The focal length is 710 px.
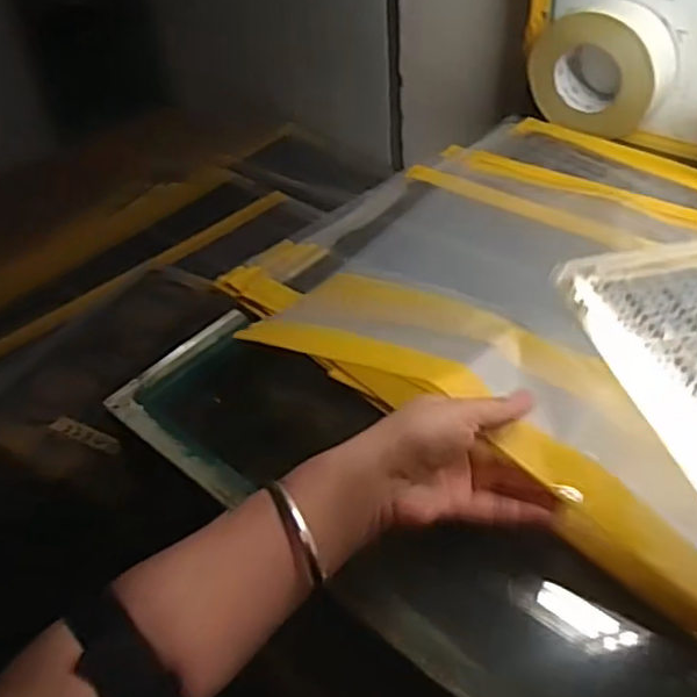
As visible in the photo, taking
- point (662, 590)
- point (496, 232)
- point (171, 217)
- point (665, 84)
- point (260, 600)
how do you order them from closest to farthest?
point (260, 600) → point (662, 590) → point (496, 232) → point (665, 84) → point (171, 217)

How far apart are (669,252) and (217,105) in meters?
1.180

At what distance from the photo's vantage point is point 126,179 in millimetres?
1220

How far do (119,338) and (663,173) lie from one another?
0.690 metres

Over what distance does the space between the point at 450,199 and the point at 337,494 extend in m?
0.431

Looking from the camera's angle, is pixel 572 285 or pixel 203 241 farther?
pixel 203 241

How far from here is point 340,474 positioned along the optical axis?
375mm

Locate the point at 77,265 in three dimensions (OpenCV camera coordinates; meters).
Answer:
(-0.428, -0.131, 1.110)

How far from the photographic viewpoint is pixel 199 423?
2.249ft

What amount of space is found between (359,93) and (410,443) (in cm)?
109.8

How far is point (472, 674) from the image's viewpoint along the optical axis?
407mm

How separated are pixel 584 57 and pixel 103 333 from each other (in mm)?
700

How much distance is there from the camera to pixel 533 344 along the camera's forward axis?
515mm

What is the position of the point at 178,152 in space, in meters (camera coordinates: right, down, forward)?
(-0.316, -0.363, 1.293)

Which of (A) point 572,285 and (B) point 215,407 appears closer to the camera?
(A) point 572,285

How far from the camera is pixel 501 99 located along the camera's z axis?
98.8 centimetres

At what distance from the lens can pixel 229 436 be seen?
0.703m

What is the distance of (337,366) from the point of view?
56.7cm

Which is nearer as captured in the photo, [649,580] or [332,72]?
[649,580]

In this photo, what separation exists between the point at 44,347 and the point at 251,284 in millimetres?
438

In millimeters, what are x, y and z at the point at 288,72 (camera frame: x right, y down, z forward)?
(-118, -543, 1366)

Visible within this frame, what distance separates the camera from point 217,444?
69.9cm

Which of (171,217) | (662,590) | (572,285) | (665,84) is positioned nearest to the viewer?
(572,285)
